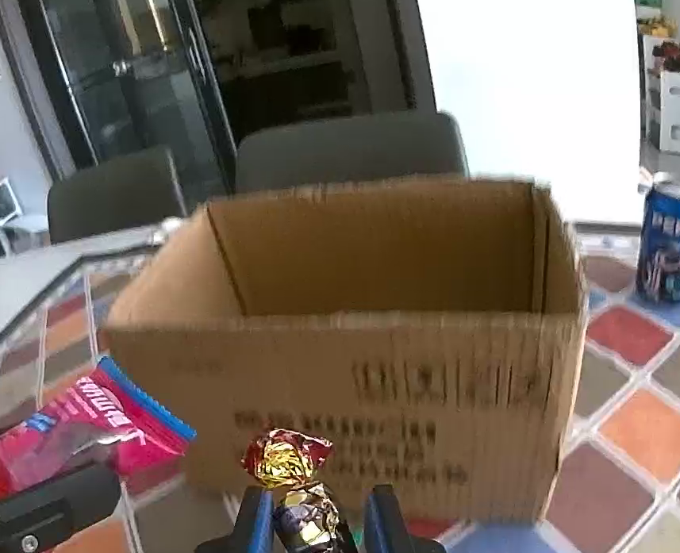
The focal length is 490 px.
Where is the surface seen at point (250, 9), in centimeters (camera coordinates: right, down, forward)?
(-62.9, -203.6, 325.3)

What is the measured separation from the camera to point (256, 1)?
3.213 meters

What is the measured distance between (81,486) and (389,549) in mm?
88

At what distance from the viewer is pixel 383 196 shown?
1.022ft

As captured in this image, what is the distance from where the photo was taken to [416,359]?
0.188 meters

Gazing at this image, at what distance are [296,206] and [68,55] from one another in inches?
74.91

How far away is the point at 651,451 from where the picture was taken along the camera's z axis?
263 mm

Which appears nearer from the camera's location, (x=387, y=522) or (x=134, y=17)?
(x=387, y=522)

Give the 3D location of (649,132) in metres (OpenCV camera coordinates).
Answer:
(2.253, -1.169, 2.987)

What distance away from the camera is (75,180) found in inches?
38.52

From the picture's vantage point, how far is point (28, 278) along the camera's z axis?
0.801 meters

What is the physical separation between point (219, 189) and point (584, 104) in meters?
1.303

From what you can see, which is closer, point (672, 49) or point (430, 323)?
point (430, 323)

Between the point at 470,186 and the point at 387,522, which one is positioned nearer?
the point at 387,522

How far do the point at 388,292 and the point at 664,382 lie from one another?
228 millimetres

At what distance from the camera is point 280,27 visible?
3292 millimetres

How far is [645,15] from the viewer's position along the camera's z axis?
112.21 inches
